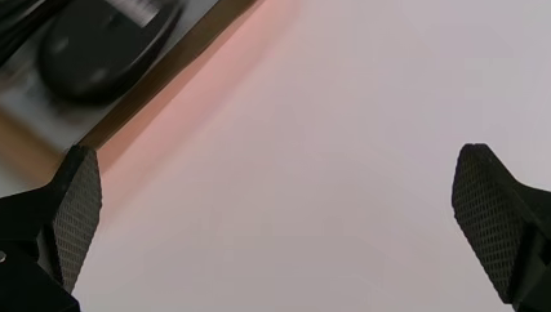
| sensor-to-worktop located at (471, 4) distance | 0.411 meters. |
| 3D distance between the worktop located at (471, 4) and the spot at (533, 170) | 0.130 meters. |
| the spot at (220, 4) camera range | 0.363 meters. |
| nearest to cam (the spot at (137, 56)|the spot at (426, 126)) | The spot at (137, 56). |
| camera-to-spot at (533, 170) distance | 0.367 meters. |
| nearest pick (the spot at (80, 120), the spot at (436, 30)) | The spot at (80, 120). |
| the spot at (346, 120) depth from viewpoint | 0.355 meters. |
| distance the spot at (436, 30) to the spot at (426, 126) | 0.079 meters. |
